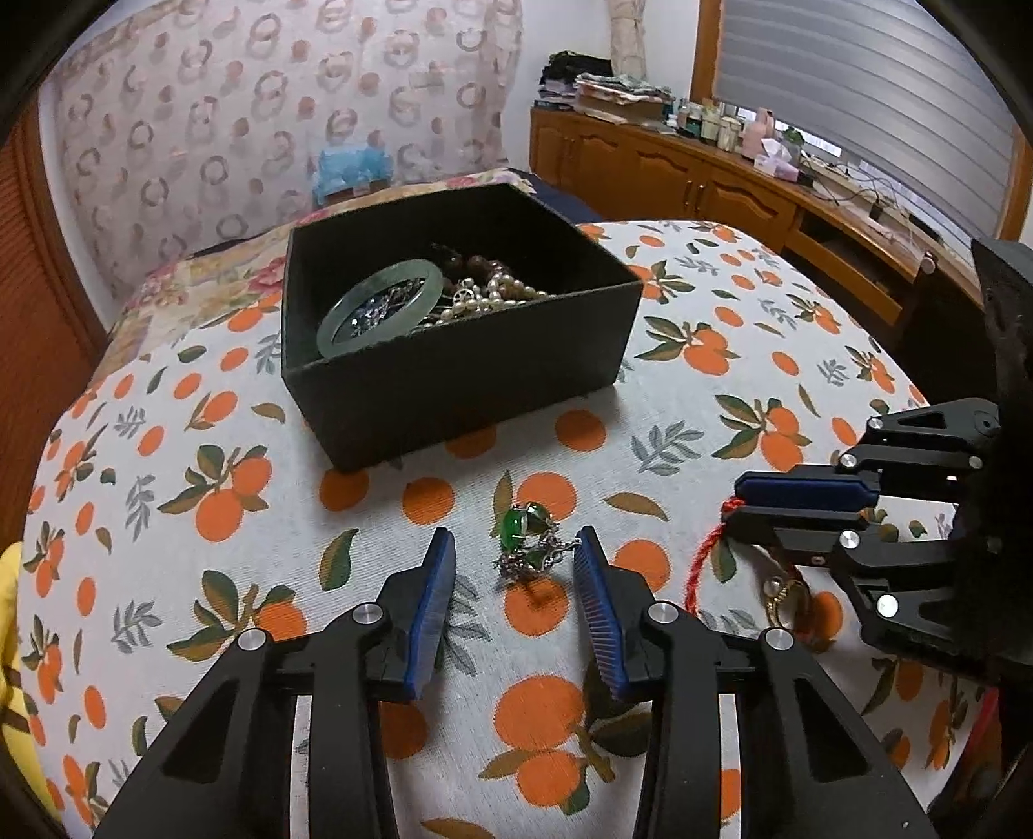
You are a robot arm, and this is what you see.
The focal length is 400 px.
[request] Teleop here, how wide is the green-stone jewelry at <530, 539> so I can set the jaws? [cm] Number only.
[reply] 2.5
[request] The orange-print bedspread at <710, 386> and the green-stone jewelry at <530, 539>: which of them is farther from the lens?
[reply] orange-print bedspread
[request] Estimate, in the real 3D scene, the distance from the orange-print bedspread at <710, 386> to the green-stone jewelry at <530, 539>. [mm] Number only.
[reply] 124
